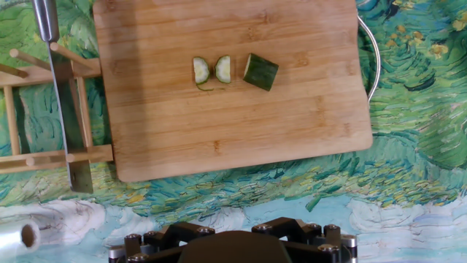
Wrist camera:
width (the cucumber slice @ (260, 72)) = 1.5 inches
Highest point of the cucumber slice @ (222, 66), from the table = 0.9 inches
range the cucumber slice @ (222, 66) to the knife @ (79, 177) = 8.4 inches
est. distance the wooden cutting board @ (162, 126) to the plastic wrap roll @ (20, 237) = 8.8 inches
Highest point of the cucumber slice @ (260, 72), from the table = 1.3 inches
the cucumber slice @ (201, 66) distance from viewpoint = 16.8 inches
